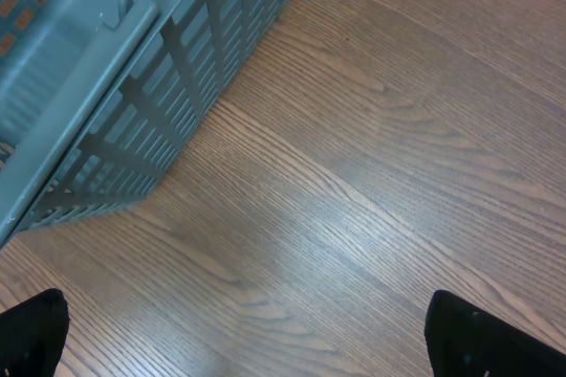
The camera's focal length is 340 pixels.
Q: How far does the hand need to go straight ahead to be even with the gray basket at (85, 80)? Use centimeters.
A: 7.4
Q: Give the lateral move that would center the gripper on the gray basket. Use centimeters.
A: left: 6.4
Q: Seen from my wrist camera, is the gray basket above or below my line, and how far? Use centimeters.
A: up: 5.1
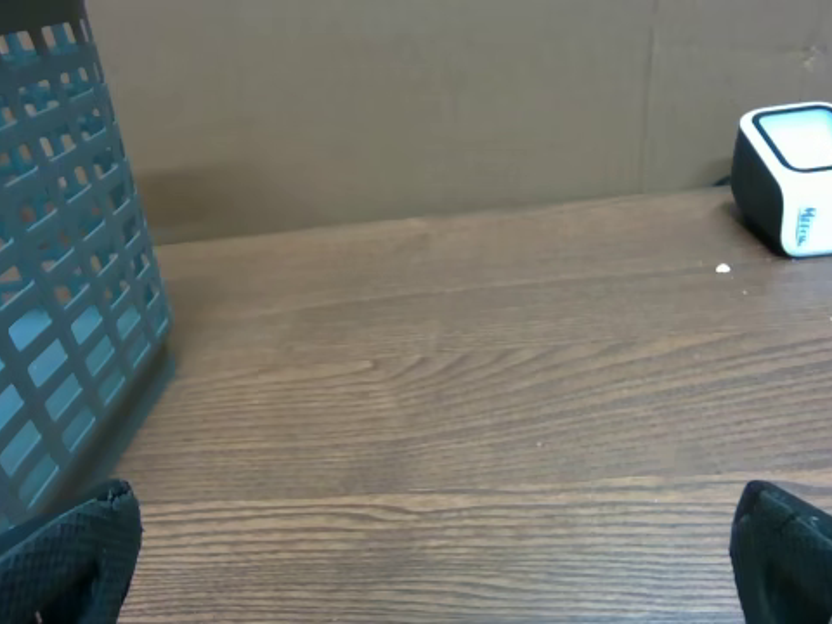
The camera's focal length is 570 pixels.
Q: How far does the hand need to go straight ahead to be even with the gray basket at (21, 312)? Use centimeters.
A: 16.7
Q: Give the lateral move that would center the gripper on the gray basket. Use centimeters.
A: left: 19.3
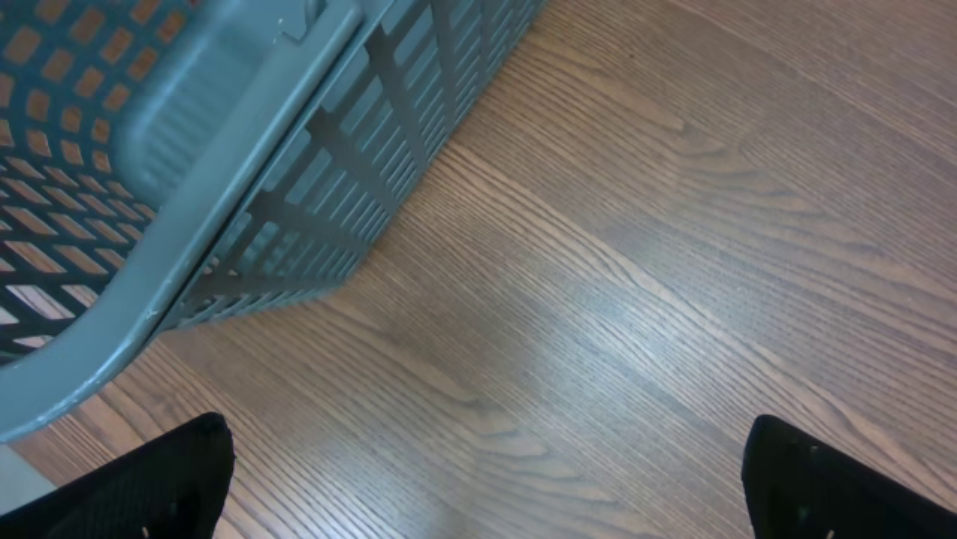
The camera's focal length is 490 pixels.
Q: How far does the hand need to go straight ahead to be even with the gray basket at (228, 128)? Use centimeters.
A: 7.3
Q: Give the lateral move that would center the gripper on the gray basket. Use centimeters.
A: left: 7.3
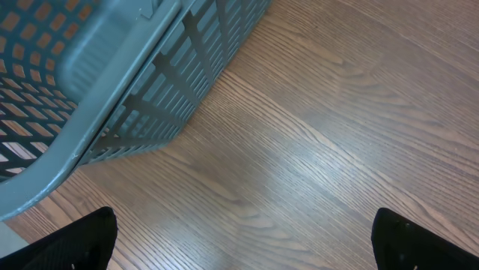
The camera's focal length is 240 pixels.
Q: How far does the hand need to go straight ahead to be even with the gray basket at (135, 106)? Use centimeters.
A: 10.4
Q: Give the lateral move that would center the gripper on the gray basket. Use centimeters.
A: left: 7.9
